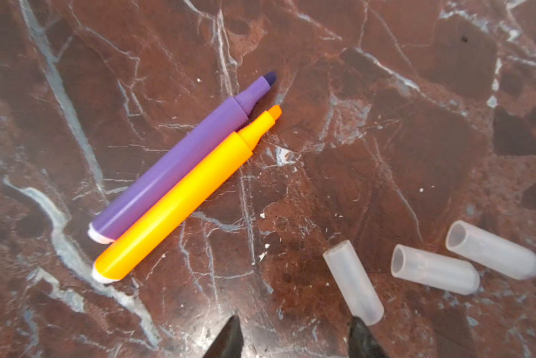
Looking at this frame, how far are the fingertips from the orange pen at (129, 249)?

About 3.4 inches

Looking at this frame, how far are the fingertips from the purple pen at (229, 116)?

About 3.8 inches

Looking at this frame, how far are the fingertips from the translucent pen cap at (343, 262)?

About 1.5 inches

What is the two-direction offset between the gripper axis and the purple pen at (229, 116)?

Left 1.2 inches, then up 2.6 inches

